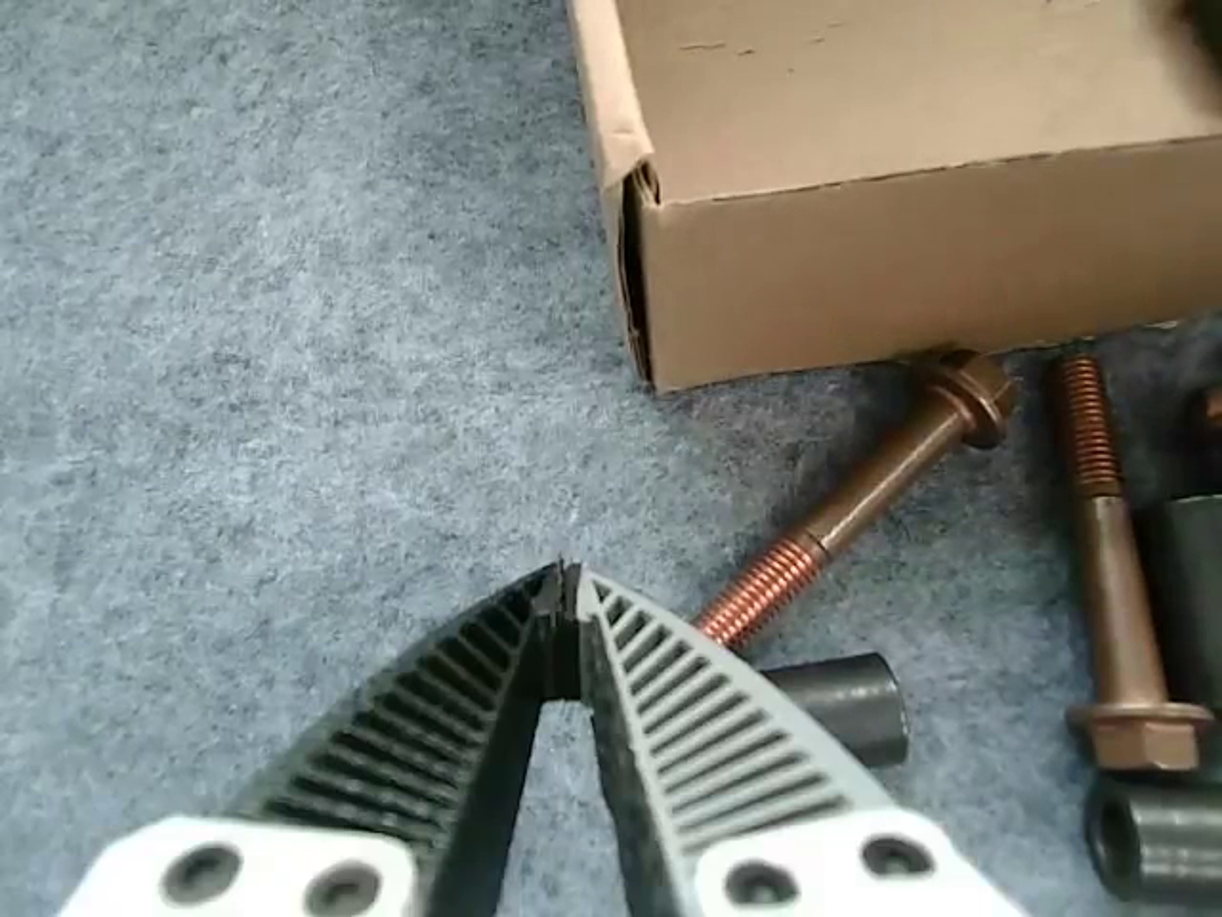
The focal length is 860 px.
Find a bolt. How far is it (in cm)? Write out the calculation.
Location: (869, 488)
Edges: (778, 611), (992, 359)
Size in the image = sqrt((992 - 778)^2 + (611 - 359)^2) = 331 px
Real size: about 5.7 cm
Distance = focal length * real size / size in the image = 860 * 5.7 / 331 = 14.8 cm
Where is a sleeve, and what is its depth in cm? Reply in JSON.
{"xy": [1156, 841], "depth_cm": 12.1}
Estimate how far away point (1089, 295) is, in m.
0.144
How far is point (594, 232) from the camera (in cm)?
17.9
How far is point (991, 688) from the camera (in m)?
0.141
